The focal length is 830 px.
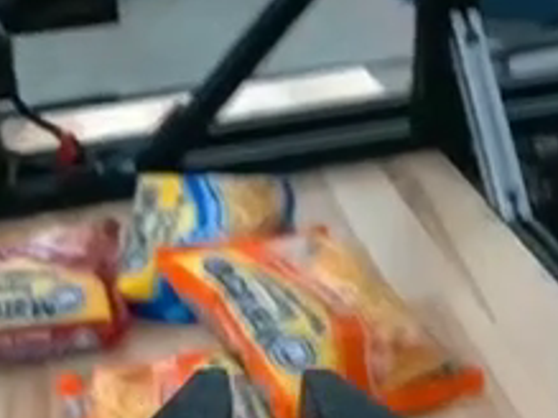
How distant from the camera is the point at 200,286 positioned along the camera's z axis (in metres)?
0.445

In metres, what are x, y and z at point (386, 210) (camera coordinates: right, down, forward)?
(0.073, 0.002, 0.592)

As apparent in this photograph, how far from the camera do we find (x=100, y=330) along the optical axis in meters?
0.467

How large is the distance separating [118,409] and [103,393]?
1.9 cm

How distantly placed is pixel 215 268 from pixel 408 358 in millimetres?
112

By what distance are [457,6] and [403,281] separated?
0.213m

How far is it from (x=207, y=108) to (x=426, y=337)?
10.18 inches

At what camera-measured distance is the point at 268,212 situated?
54.1 cm

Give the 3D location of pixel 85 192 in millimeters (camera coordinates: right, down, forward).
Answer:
(-146, -12, 611)

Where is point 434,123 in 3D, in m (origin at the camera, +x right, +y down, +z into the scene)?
(0.116, -0.064, 0.649)

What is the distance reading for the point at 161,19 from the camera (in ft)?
11.405

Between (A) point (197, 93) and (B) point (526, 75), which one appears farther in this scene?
(B) point (526, 75)

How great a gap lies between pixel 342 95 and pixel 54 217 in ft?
0.940

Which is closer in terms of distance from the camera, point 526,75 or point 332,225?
point 332,225

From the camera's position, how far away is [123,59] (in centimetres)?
310.7

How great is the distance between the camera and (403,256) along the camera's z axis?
545mm

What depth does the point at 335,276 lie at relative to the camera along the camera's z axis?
0.463m

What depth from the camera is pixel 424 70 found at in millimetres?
634

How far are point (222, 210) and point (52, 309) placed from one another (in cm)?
13.1

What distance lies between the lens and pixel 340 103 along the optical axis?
700 millimetres
